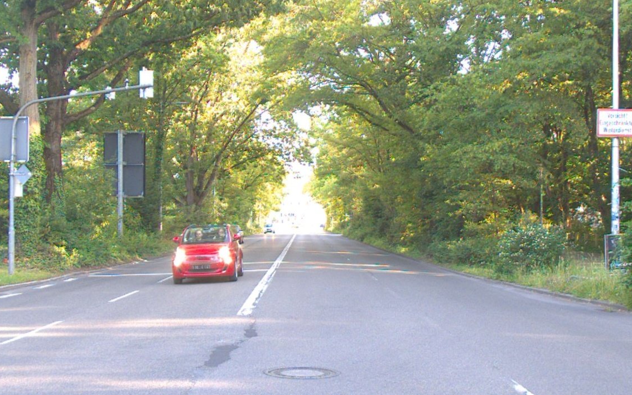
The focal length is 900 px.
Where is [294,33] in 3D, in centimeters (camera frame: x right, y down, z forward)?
(-104, -758, 4388)

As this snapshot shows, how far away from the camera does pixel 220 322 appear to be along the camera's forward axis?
13872mm

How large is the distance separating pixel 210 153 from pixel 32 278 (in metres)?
45.5

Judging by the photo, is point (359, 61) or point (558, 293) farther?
point (359, 61)

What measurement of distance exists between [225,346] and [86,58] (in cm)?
2735

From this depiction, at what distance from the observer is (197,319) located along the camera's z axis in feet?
47.4

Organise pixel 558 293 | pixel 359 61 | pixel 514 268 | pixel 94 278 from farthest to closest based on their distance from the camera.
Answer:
pixel 359 61, pixel 94 278, pixel 514 268, pixel 558 293

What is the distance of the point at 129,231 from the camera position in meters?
46.7

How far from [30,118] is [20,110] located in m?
0.42

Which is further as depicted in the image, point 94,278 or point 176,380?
point 94,278

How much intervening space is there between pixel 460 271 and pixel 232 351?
20713 mm

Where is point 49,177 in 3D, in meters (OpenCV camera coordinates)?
(-9.91, -0.73, 33.56)

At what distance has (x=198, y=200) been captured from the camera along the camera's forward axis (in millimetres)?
70507

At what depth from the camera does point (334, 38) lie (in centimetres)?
4129

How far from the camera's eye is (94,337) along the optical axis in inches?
490

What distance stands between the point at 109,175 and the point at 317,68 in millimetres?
10980

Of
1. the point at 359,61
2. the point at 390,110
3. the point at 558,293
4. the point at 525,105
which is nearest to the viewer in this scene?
the point at 558,293

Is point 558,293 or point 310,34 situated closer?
point 558,293

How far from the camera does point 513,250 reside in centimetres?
2555

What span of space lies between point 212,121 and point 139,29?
33.9 metres

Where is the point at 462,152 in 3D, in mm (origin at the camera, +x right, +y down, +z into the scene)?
(5875, -1706, 36029)

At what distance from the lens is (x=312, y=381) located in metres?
8.55

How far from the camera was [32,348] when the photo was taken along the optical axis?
11421 millimetres
